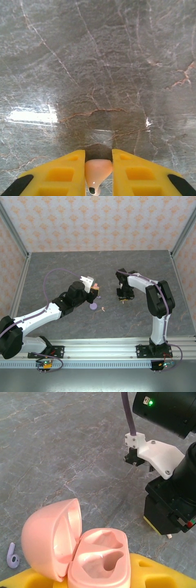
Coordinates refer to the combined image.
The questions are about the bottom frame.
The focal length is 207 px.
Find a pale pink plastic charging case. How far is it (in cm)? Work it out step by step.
Location: (100, 573)
Opposite edges: (24, 556), (129, 556)
Apparent size = 129 − 24 = 105 px
Physical size ≈ 3.5 cm
Distance from the camera = focal length × physical size ÷ apparent size = 207 × 3.5 ÷ 105 = 6.9 cm
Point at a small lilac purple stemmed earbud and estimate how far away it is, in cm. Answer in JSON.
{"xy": [11, 555], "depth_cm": 25.2}
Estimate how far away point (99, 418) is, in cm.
45.0
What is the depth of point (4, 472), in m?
0.324
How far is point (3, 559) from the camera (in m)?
0.252
